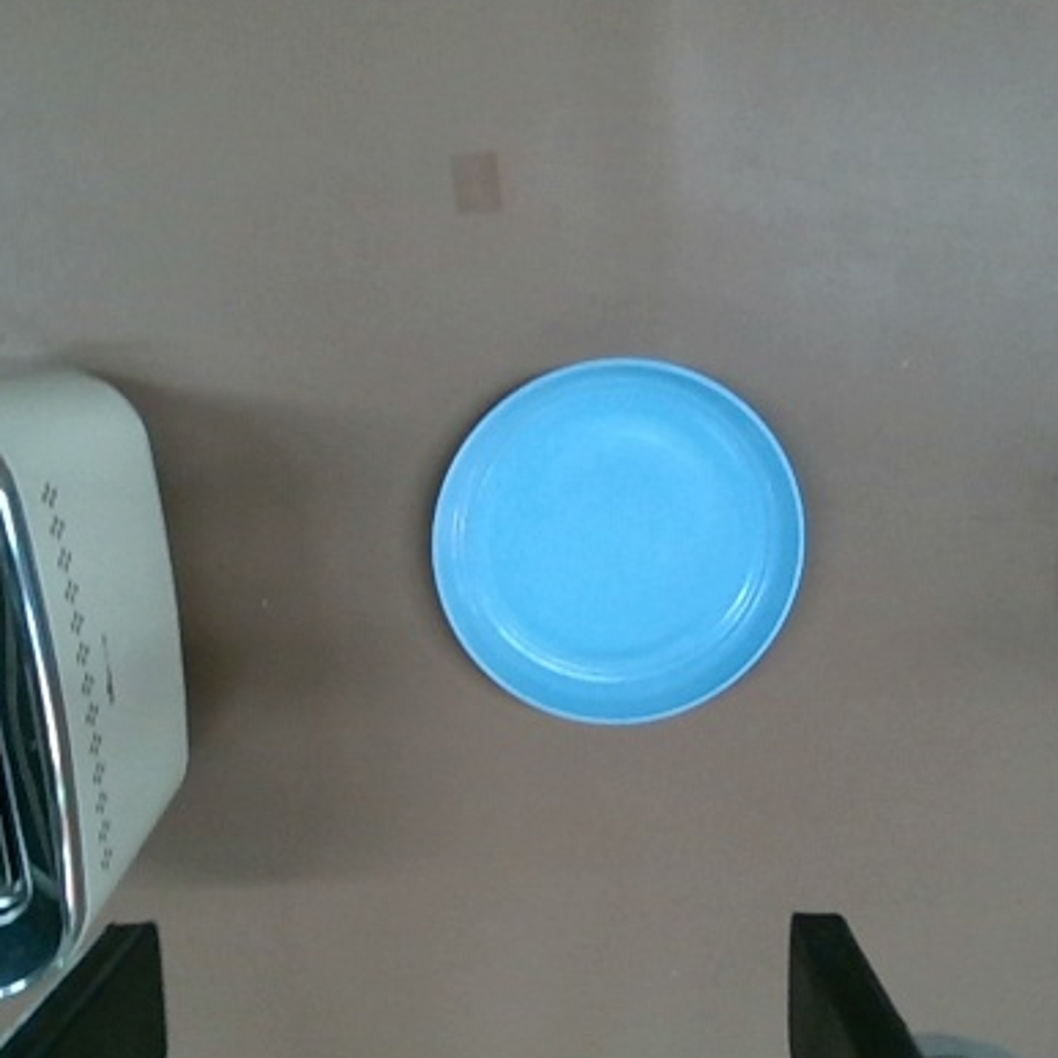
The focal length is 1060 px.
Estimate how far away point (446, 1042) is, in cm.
64.8
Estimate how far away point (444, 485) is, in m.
0.548
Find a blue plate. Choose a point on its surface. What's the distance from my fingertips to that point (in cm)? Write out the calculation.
Where the fingertips would meet: at (483, 942), depth ≈ 16.4 cm
Blue plate: at (616, 529), depth ≈ 57.7 cm
Ahead = object depth − fingertip depth = 57.7 − 16.4 = 41.3 cm
Right of the fingertips ≈ 4.6 cm
Down from the fingertips ≈ -6.9 cm
Straight-line distance = √(ahead² + right² + down²) = √(41.3² + 4.6² + (-6.9)²) = 42.1 cm
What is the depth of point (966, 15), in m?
0.537
